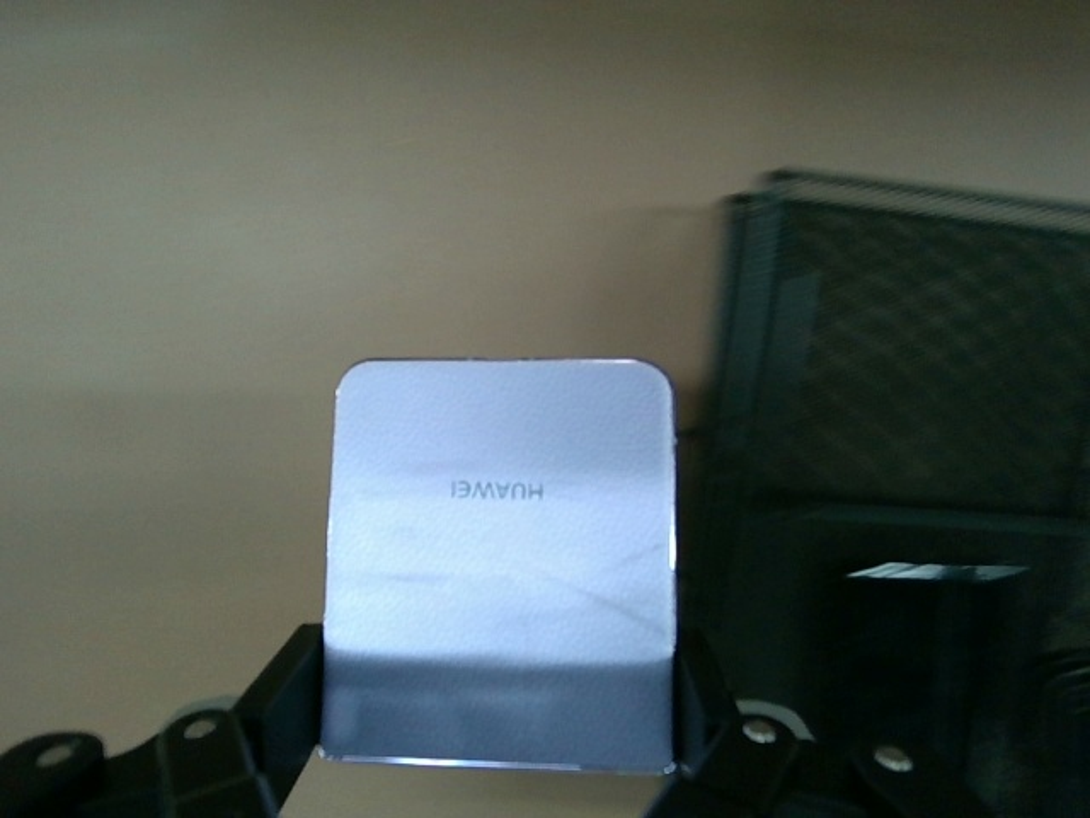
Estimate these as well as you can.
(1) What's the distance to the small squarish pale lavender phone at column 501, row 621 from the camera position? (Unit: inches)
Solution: 5.6 inches
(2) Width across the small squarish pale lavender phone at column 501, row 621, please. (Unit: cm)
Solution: 7.8 centimetres
